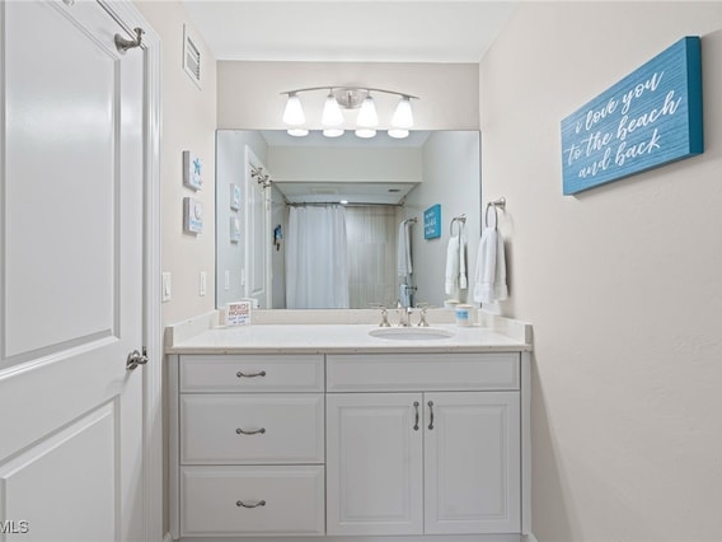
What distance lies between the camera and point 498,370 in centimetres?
182

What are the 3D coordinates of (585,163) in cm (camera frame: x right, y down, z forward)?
(68, -33, 134)

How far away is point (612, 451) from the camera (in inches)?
50.5

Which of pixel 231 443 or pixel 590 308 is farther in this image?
pixel 231 443

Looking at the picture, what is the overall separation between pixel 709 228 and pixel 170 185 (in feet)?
5.62

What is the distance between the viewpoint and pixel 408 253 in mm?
2516

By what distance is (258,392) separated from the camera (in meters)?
1.75

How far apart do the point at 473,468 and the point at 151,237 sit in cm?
155

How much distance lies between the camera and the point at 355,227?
2514 mm

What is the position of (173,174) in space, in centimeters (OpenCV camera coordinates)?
(-77, -39, 176)

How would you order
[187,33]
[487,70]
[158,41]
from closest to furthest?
[158,41]
[187,33]
[487,70]

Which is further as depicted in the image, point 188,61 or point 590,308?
point 188,61

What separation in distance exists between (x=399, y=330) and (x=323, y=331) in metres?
0.40

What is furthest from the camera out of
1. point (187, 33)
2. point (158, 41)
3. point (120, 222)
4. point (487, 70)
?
point (487, 70)

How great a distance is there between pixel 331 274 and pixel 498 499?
1.37 metres

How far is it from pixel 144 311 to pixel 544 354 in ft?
4.91

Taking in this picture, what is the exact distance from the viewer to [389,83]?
8.10ft

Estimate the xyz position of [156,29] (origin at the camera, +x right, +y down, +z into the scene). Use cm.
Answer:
(-78, -92, 163)

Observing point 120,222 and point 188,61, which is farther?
point 188,61

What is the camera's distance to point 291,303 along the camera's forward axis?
2482 mm

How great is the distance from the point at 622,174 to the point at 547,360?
783 mm

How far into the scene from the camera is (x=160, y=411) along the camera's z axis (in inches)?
65.3

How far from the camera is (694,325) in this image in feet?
3.21
